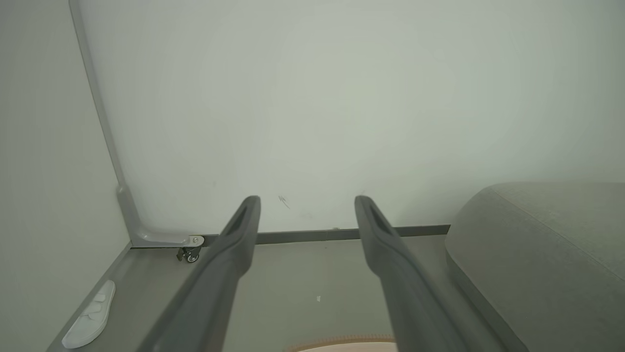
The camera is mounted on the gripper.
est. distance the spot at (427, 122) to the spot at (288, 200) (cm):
49.3
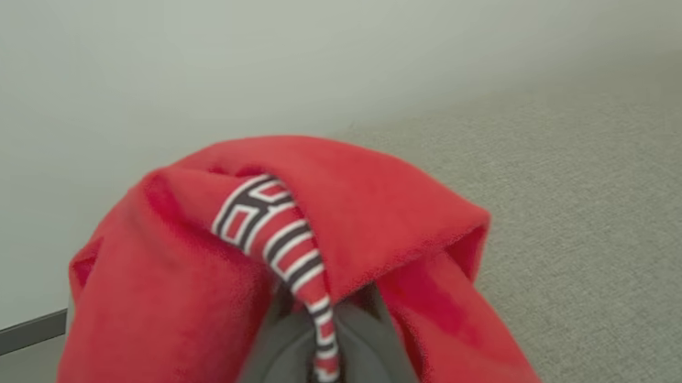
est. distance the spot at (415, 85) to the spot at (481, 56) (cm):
9.8
